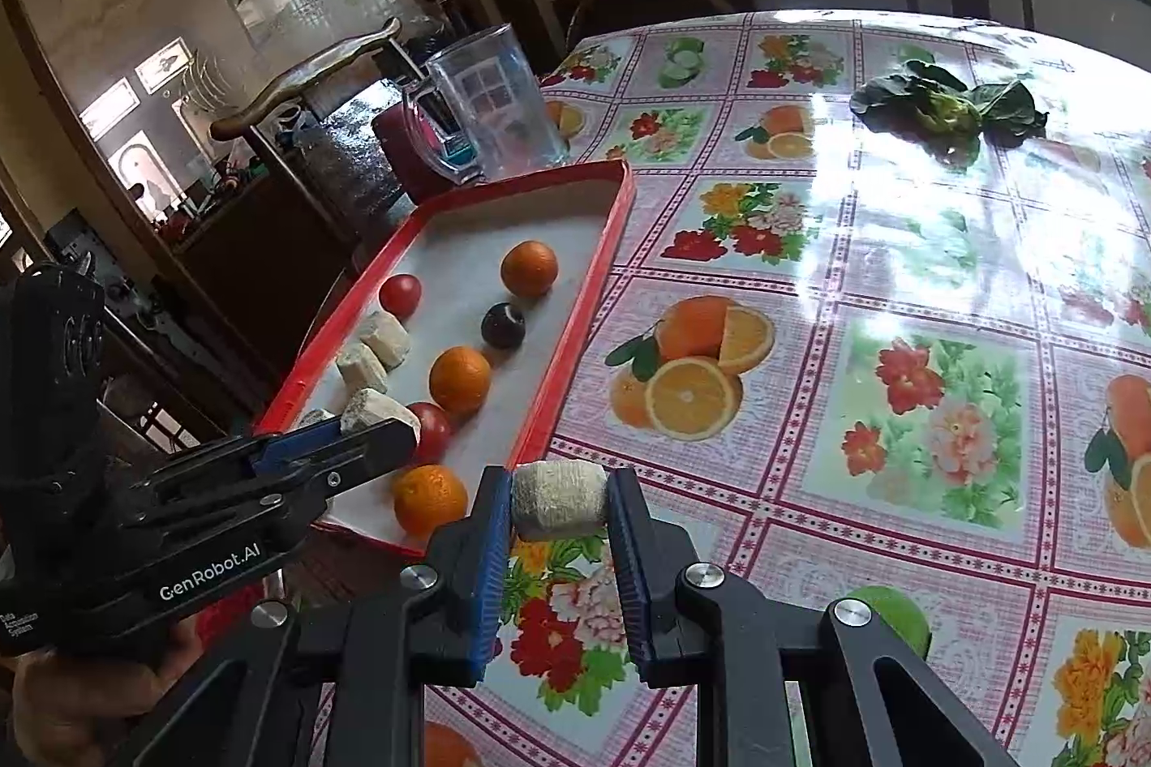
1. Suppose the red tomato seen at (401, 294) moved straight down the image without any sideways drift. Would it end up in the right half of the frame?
No.
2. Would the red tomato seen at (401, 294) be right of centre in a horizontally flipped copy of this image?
Yes.
